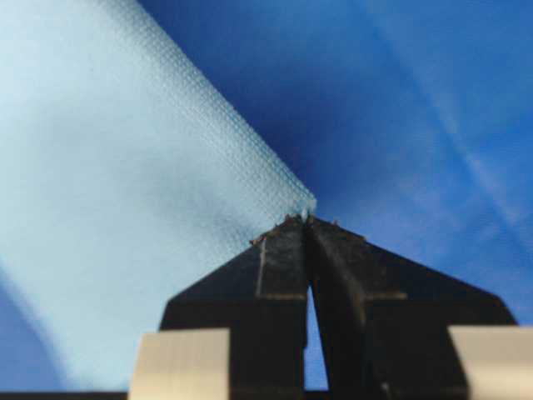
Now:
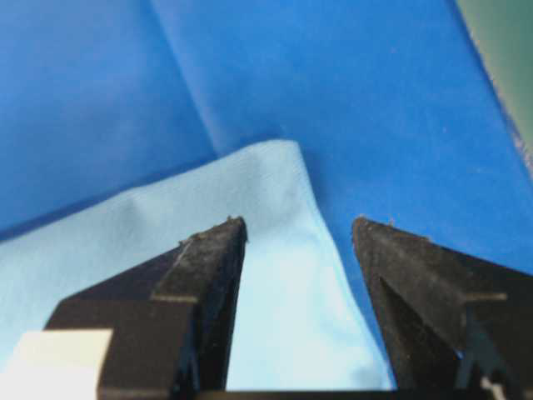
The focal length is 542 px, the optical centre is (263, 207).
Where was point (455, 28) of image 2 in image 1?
out of view
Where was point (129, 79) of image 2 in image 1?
out of view
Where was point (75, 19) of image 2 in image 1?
out of view
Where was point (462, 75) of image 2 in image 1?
out of view
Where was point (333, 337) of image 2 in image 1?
out of view
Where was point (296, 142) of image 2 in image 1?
out of view
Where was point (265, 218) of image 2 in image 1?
out of view
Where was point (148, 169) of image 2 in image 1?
out of view
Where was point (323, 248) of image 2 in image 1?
out of view
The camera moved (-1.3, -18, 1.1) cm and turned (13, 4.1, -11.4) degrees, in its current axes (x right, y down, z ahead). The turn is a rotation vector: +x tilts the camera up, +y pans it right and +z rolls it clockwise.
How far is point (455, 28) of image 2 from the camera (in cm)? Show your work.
In image 1: out of view, so can't triangulate
Depth by eye ≈ 32.0 cm
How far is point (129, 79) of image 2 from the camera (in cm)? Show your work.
In image 1: out of view, so can't triangulate
Depth by eye ≈ 28.0 cm
